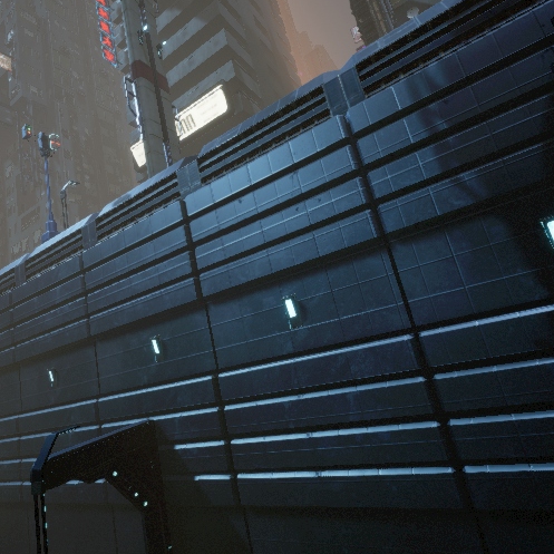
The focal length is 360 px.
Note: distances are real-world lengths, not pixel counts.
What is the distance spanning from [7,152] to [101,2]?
2886 centimetres

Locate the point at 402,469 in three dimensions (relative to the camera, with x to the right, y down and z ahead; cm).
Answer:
(283, 432, 843)

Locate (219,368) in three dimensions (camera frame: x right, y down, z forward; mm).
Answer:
(-1820, 2815, 11273)

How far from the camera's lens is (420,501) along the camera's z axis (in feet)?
26.8

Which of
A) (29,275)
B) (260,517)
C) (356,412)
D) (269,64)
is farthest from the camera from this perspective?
(269,64)

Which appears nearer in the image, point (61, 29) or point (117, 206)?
point (117, 206)

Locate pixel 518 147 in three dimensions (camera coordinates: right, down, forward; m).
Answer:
(5.09, -2.75, 7.51)

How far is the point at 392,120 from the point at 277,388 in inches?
302

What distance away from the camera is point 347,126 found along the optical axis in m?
9.53

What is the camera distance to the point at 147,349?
42.2 feet

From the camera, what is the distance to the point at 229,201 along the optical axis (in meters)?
11.3

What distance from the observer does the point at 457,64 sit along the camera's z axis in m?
8.02

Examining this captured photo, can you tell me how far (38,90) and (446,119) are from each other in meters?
53.9

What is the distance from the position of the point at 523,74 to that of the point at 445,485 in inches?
348

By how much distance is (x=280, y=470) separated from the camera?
33.1 ft

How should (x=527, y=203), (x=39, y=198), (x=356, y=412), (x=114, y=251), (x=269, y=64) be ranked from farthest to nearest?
(x=39, y=198) > (x=269, y=64) > (x=114, y=251) > (x=356, y=412) > (x=527, y=203)

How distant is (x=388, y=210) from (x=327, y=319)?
3.21 meters

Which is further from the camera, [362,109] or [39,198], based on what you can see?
[39,198]

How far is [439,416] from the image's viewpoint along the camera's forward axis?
27.0ft

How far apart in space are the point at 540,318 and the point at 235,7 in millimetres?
35230

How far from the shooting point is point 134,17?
18.7 meters

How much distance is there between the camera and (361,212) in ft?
29.8

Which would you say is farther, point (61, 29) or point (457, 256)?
point (61, 29)
